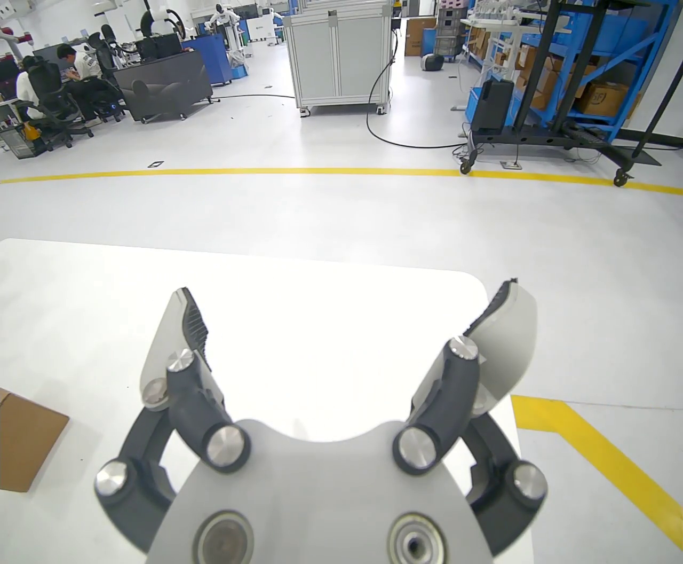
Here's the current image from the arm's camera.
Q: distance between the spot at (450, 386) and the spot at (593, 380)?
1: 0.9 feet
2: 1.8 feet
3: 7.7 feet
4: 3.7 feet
4: 3.7 feet
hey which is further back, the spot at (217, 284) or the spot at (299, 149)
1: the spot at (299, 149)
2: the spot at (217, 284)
1: the spot at (299, 149)
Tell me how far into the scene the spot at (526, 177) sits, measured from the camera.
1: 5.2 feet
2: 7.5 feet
1: 5.2 feet
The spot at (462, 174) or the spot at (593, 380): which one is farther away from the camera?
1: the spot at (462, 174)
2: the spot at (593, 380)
1: the spot at (462, 174)
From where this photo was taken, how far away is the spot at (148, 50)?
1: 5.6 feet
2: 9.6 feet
1: 5.6 feet
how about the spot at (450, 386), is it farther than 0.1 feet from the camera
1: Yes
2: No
1: Yes
